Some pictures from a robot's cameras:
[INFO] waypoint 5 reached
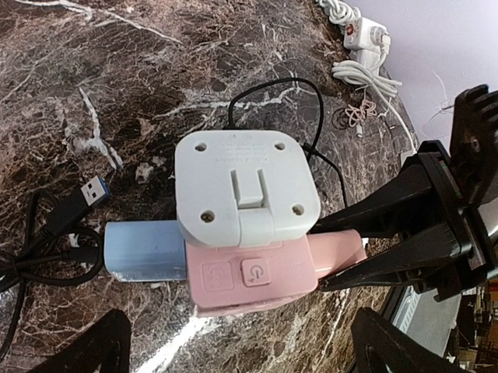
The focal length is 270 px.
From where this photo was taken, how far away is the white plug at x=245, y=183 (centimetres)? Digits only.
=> 11.6
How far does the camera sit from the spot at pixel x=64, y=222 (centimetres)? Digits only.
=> 11.6
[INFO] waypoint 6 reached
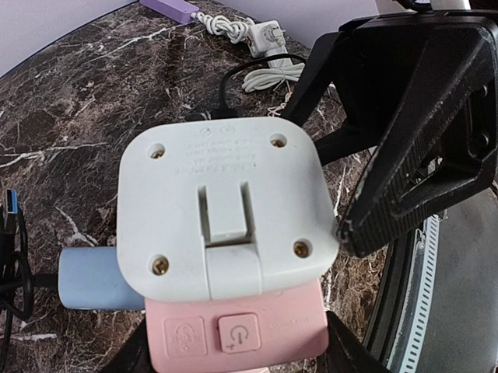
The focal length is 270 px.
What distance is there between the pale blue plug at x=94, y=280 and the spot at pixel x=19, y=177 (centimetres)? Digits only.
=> 29.0
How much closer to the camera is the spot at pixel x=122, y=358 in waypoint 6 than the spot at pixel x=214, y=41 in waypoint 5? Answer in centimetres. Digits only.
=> 18.7
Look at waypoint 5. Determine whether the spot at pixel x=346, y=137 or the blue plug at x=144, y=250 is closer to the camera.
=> blue plug at x=144, y=250
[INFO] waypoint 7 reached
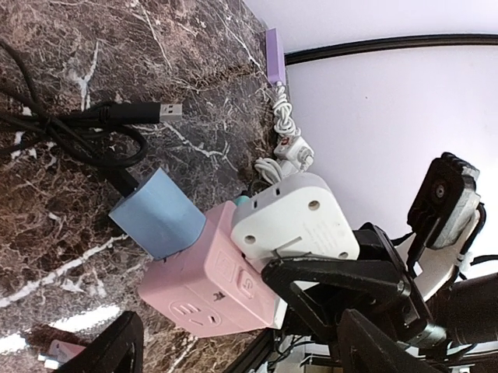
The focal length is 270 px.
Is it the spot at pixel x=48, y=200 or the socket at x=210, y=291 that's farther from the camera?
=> spot at pixel x=48, y=200
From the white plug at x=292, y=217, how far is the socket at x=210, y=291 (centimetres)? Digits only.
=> 5.3
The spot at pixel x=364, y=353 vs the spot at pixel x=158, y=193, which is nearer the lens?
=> spot at pixel x=364, y=353
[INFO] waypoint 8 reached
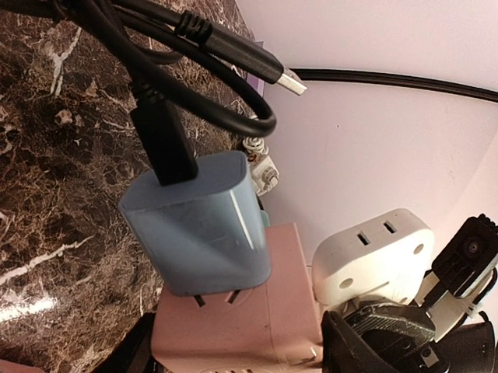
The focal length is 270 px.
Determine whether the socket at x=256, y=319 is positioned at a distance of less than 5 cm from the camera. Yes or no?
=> No
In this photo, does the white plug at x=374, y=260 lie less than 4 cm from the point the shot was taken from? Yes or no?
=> No
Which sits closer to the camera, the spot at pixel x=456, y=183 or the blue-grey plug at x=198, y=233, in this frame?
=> blue-grey plug at x=198, y=233
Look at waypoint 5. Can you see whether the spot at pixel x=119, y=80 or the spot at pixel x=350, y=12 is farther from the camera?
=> spot at pixel x=350, y=12
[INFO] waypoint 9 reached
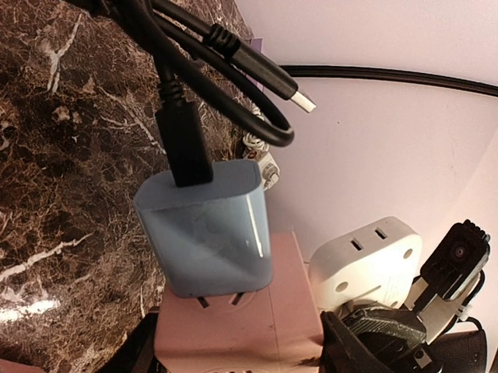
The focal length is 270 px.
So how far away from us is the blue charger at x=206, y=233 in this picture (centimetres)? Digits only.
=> 7.3
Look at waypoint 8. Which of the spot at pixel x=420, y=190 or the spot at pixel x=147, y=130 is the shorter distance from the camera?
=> spot at pixel x=147, y=130
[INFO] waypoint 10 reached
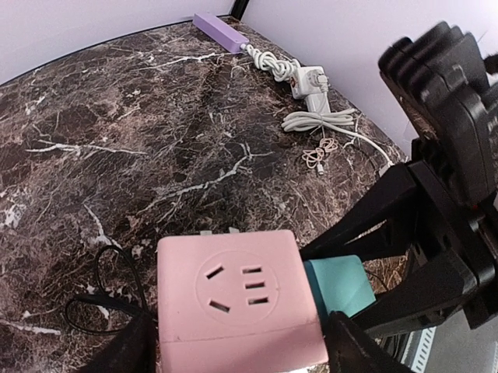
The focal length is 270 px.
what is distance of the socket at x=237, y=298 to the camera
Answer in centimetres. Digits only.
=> 9.1
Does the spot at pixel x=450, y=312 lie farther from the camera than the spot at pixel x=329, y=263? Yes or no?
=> No
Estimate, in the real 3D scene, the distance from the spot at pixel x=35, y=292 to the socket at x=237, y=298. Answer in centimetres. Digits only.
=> 24.4
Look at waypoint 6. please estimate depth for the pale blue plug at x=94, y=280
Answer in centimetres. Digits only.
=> 8.2
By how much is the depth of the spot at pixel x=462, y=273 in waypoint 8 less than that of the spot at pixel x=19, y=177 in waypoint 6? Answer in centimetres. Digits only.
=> 13.0
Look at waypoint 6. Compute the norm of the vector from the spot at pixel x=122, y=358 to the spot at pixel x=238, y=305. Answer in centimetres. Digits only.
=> 3.9
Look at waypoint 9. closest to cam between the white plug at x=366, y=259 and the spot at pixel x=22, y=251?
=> white plug at x=366, y=259
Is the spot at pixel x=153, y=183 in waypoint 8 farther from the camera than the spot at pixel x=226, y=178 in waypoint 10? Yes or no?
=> No
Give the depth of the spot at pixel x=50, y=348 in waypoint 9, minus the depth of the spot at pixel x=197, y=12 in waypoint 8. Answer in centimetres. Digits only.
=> -18.6
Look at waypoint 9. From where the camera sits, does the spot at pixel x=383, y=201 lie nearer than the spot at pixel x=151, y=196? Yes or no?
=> No
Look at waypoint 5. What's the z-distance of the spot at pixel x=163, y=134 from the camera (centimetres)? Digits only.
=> 20.0
